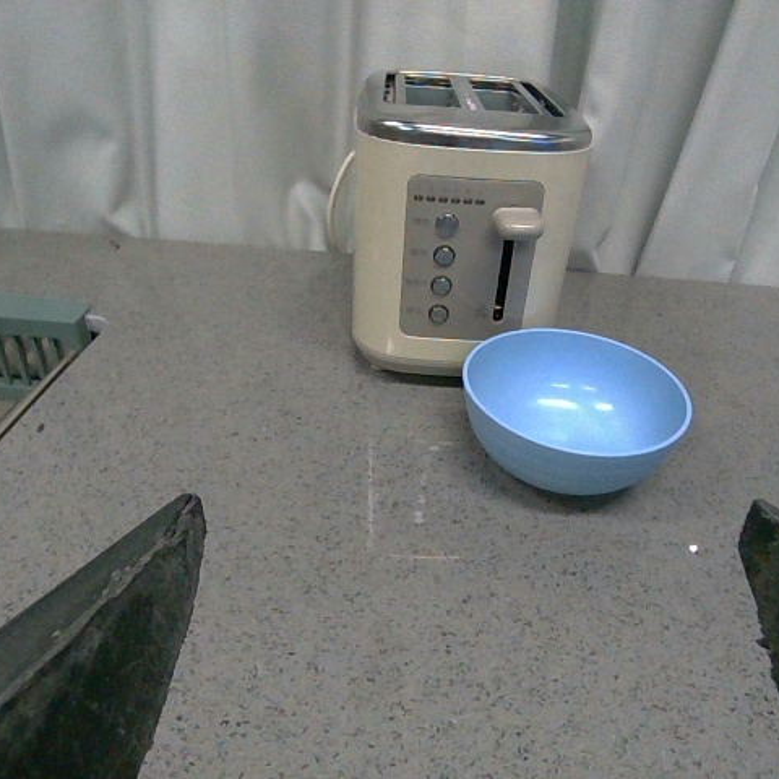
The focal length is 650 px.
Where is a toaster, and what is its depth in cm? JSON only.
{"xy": [469, 161], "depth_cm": 39.3}
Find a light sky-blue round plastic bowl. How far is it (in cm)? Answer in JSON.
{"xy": [575, 413], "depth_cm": 44.7}
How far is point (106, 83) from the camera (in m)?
0.633
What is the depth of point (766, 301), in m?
0.670
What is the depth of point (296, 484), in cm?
38.7
